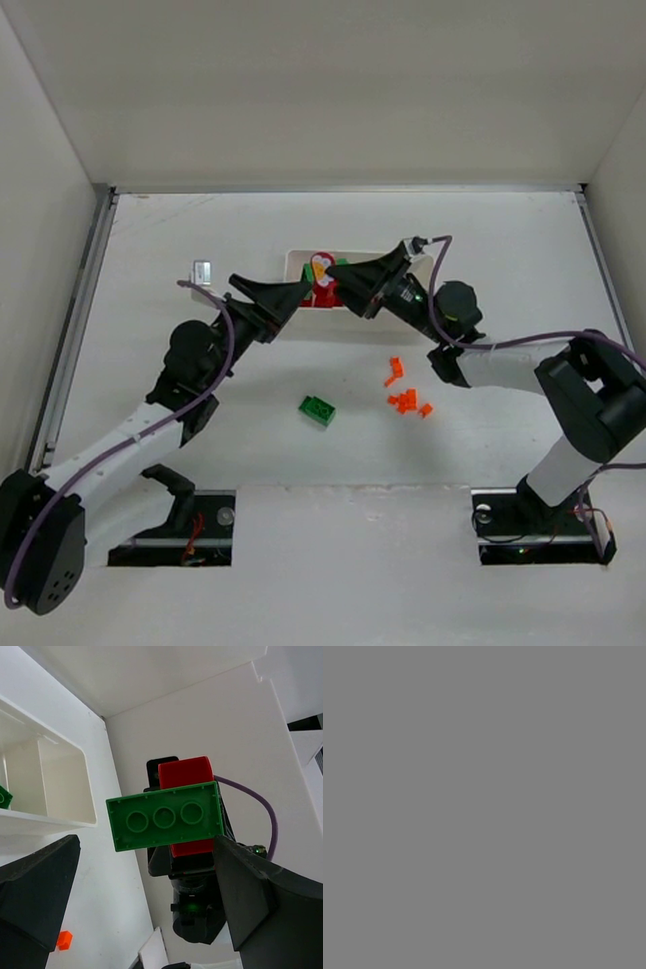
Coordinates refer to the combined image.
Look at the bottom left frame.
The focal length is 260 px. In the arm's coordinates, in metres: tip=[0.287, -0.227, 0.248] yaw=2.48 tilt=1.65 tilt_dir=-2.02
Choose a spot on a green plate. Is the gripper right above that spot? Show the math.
Green plate: at (165, 816)
Spot straight below the gripper: (125, 846)
Error right in the picture: about -0.004 m
Error up in the picture: about 0.011 m
Picture right, in the arm's axes = (cos(yaw), sin(yaw)) = (cos(2.48), sin(2.48)) = (-0.789, 0.614)
Picture up, in the arm's axes = (-sin(yaw), cos(yaw)) = (-0.614, -0.789)
Move = error right * picture right + error up * picture up = -0.004 * (-0.789, 0.614) + 0.011 * (-0.614, -0.789) = (-0.004, -0.011) m
New position = tip + move = (0.287, -0.227) + (-0.004, -0.011) = (0.283, -0.238) m
Distance to move = sqrt((-0.004)^2 + (-0.011)^2) = 0.012 m
Lined up (within 0.02 m)? 0.012 < 0.02, so yes
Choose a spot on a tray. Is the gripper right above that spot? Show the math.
Tray: at (64, 774)
Spot straight below the gripper: (125, 846)
Error right in the picture: about 0.054 m (measured in the arm's xy plane; from this camera angle, the point appears left of the landing spot)
Error up in the picture: about 0.281 m
Picture right, in the arm's axes = (cos(yaw), sin(yaw)) = (cos(2.48), sin(2.48)) = (-0.789, 0.614)
Picture up, in the arm's axes = (-sin(yaw), cos(yaw)) = (-0.614, -0.789)
Move = error right * picture right + error up * picture up = 0.054 * (-0.789, 0.614) + 0.281 * (-0.614, -0.789) = (-0.215, -0.189) m
New position = tip + move = (0.287, -0.227) + (-0.215, -0.189) = (0.072, -0.416) m
Distance to move = sqrt((-0.215)^2 + (-0.189)^2) = 0.286 m
Lined up (within 0.02 m)? 0.286 >= 0.02, so no
